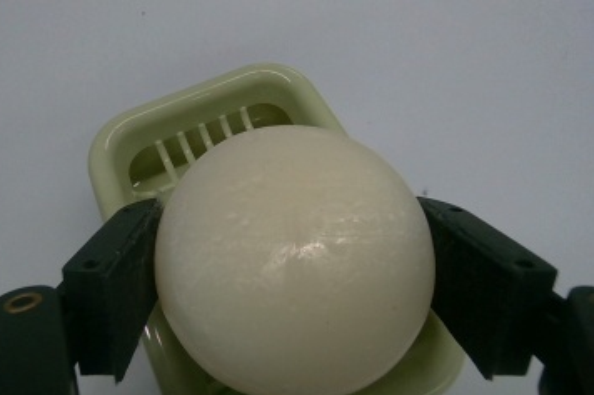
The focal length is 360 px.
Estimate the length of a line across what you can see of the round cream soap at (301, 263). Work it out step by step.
True span ≈ 6.1 cm
Opposite edges: (156, 263), (432, 263)
Apparent span = 432 − 156 = 276 px
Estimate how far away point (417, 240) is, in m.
0.078
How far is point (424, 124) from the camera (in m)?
0.162
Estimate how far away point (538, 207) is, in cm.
14.7
